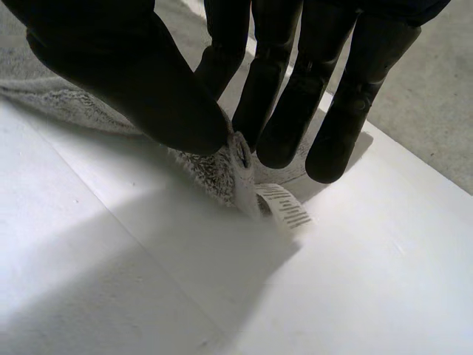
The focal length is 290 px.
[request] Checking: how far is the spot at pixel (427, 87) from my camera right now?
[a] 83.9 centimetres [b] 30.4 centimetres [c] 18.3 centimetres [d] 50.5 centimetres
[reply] d
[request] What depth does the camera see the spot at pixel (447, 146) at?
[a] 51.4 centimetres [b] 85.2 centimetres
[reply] a
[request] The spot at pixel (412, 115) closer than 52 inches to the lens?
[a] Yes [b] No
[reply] a
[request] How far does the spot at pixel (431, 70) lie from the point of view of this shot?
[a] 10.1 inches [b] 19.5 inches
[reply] b
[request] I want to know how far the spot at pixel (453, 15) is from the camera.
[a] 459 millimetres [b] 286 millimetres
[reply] a
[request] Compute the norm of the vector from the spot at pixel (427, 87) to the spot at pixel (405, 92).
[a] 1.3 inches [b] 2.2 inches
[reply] a
